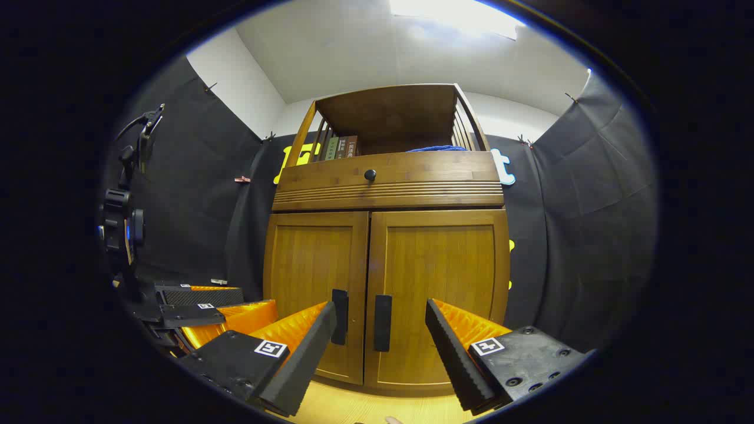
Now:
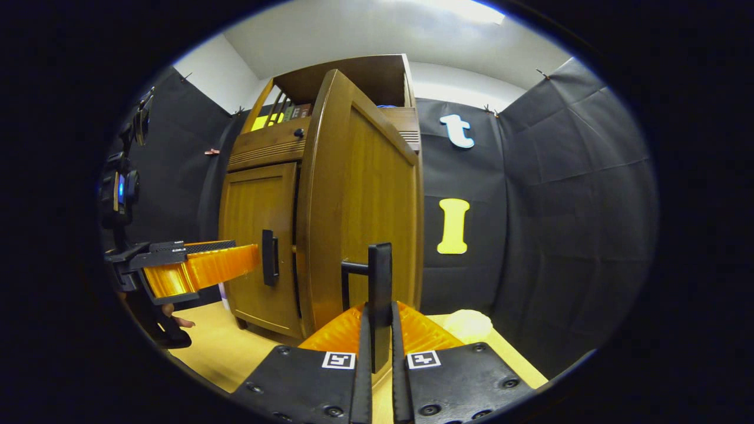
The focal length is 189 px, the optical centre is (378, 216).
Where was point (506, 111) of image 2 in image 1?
[540, 140]
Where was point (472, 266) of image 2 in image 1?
[514, 301]
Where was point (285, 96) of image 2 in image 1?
[327, 125]
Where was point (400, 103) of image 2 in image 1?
[450, 139]
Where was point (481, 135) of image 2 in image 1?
[520, 169]
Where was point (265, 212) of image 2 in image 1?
[329, 266]
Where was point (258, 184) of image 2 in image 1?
[319, 231]
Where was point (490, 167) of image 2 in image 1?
[530, 203]
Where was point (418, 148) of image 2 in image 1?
[502, 200]
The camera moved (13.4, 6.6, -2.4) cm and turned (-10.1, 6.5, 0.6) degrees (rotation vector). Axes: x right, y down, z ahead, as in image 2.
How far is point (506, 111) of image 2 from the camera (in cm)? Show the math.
Same point in image 1: (540, 140)
Lens distortion: too large to triangulate
Estimated depth ≈ 80.5 cm
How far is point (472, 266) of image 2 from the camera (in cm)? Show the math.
Same point in image 1: (514, 301)
Lens distortion: too large to triangulate
Estimated depth ≈ 87.9 cm
